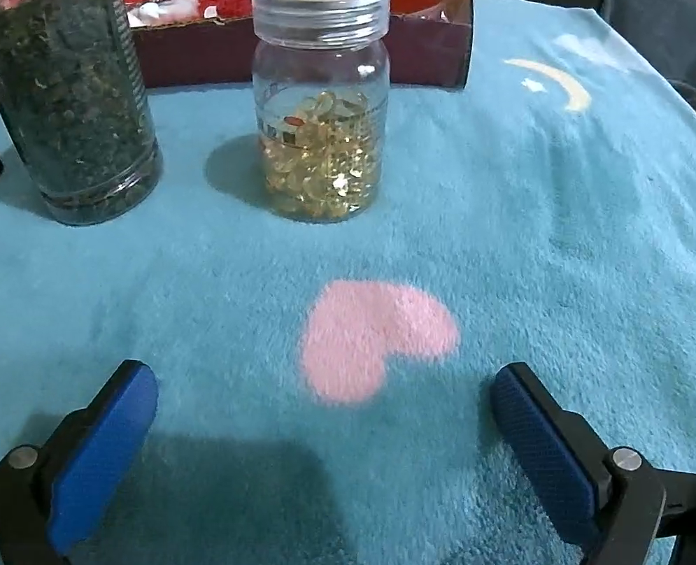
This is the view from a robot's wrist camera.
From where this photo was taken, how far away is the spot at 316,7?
~3.6 in.
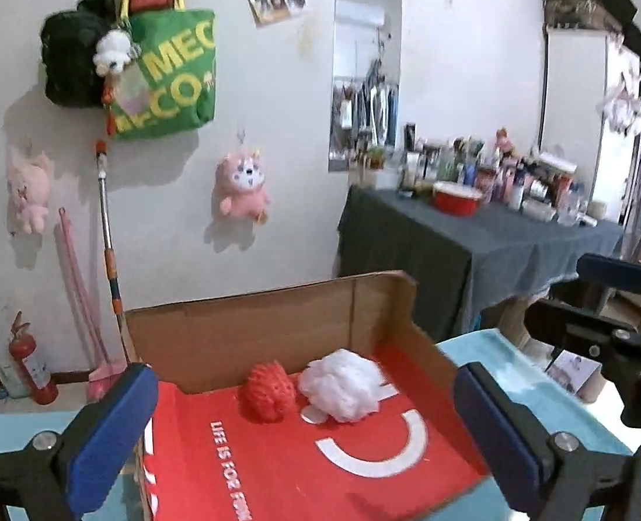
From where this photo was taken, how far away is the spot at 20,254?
~38.3 in.
